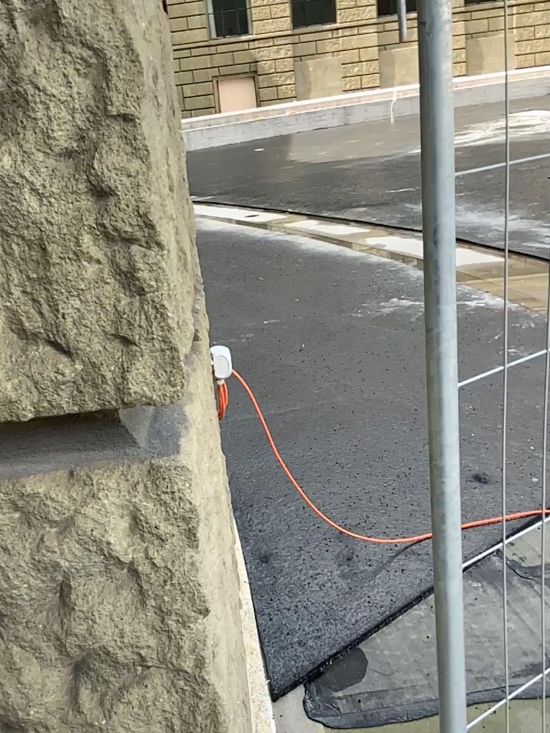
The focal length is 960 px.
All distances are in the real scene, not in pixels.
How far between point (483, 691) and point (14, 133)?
234 cm

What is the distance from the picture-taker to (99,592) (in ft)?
3.44

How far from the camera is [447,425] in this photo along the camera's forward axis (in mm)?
1350

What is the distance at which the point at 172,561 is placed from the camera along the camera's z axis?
1.04 meters

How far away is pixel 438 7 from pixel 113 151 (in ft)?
1.41

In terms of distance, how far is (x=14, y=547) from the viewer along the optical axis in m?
1.03

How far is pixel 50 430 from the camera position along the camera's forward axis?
108 cm

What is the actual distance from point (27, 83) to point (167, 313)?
25cm

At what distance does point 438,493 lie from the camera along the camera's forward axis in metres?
1.38

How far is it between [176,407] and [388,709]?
6.54 ft

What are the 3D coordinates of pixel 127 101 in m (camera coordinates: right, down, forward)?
(-0.14, -0.25, 0.90)

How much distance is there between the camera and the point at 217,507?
4.19 feet

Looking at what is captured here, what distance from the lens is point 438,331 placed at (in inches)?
51.6

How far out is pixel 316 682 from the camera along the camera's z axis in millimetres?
2973

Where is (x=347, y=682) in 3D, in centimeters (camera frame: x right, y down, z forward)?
(22, 97, 293)

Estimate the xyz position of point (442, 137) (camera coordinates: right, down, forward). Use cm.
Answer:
(20, -27, 118)
